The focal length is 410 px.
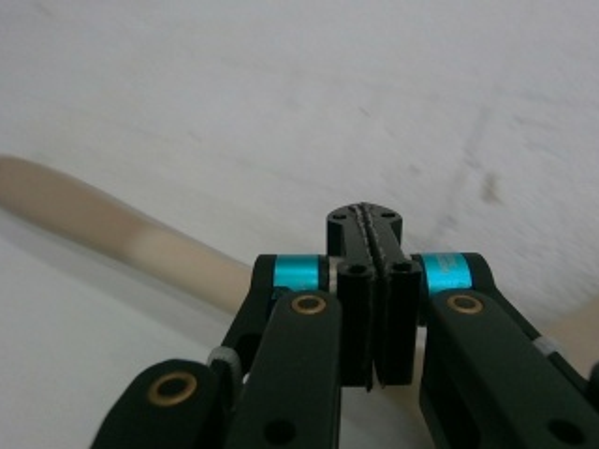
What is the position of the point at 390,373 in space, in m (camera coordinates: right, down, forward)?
(0.018, 0.029, 0.078)

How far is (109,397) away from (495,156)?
0.145 meters

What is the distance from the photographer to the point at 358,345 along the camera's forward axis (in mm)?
76

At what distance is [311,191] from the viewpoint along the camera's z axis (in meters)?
0.142

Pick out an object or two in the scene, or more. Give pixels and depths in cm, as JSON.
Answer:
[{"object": "blurred spoon handle", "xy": [98, 229], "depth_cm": 16.0}]

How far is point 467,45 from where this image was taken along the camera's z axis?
0.151 metres

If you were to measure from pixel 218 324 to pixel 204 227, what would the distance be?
39 millimetres

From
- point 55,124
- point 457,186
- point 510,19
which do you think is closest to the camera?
point 457,186

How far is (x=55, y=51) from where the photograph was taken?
0.236 meters

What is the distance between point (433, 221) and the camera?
124mm

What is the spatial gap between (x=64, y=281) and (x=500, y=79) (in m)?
0.176

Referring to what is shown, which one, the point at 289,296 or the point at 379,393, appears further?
the point at 379,393

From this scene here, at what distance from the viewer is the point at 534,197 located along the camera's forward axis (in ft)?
0.389

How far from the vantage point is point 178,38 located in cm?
20.7

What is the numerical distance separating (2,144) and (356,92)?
0.586 feet

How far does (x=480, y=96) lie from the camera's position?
13.9 centimetres

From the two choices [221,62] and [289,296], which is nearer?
[289,296]

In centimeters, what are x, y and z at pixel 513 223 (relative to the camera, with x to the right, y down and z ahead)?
(6.3, 0.0, 11.7)
